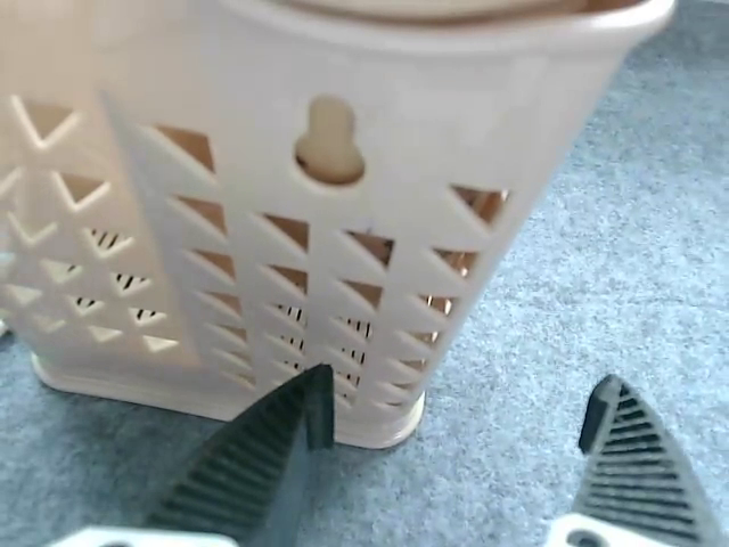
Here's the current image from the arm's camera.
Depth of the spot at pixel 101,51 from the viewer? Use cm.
Roughly 6.9 centimeters.
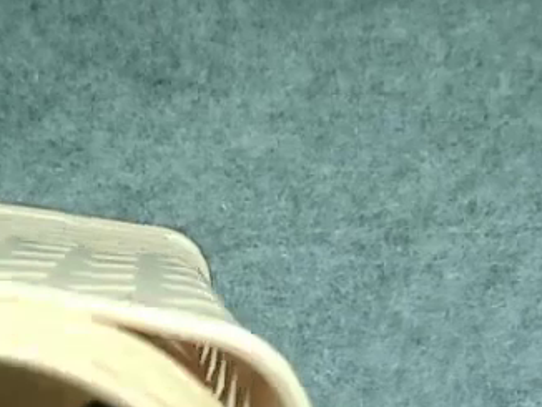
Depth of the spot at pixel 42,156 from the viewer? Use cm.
Roughly 24.5 centimeters.
